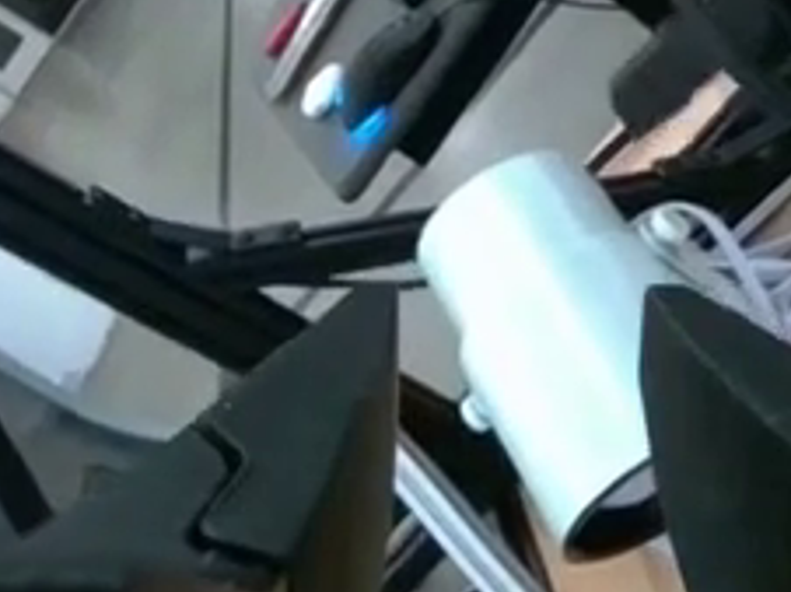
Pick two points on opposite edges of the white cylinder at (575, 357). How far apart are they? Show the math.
Real size ~ 17.0 cm
Endpoints: (509, 164), (638, 541)
Apparent size = sqrt((638 - 509)**2 + (541 - 164)**2) = 398 px
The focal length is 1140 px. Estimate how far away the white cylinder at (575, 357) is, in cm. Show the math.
Distance = focal length * real size / apparent size = 1140 * 17.0 / 398 = 48.7 cm
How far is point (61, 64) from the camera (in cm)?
519.3
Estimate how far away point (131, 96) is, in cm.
504.8
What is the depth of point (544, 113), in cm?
247.7
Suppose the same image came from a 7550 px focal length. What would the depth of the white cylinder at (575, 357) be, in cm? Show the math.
Distance = focal length * real size / apparent size = 7550 * 17.0 / 398 = 322.5 cm
